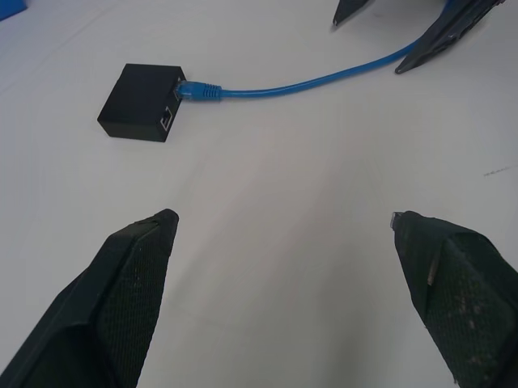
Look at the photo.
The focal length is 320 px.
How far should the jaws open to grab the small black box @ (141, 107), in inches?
2.0 inches

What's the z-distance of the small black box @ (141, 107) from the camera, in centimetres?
21.7 centimetres

